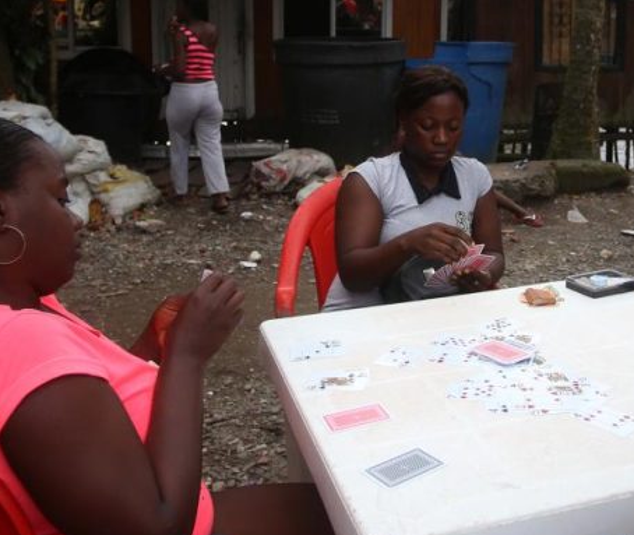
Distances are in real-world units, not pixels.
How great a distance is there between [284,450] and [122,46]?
23.6ft

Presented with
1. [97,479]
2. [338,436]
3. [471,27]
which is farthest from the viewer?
[471,27]

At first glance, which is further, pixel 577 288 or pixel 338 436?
pixel 577 288

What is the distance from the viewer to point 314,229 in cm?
296

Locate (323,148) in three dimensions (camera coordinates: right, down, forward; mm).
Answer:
(61, -1126, 7845)

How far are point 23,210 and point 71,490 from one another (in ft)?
1.49

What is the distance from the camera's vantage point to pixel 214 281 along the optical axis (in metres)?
1.54

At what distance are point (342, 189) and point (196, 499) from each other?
60.1 inches

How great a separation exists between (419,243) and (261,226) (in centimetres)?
430

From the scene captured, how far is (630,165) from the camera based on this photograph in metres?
10.9

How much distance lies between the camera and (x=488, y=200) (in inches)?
110

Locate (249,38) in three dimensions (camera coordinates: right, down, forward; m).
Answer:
(-0.77, -2.61, 9.40)

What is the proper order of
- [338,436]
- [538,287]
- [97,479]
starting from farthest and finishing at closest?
[538,287] → [338,436] → [97,479]

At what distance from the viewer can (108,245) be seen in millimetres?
6090

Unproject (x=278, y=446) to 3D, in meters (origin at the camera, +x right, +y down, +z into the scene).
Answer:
(-0.15, 0.69, 3.33)

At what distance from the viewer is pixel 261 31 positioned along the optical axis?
9.42 m

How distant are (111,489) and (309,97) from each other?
6770 mm

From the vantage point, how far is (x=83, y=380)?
4.00ft

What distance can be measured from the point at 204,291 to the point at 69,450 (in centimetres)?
39

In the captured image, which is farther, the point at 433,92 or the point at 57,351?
the point at 433,92

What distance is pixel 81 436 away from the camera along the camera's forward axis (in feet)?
3.91

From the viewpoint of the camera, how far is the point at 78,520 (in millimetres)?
1212

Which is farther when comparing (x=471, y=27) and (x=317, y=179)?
(x=471, y=27)
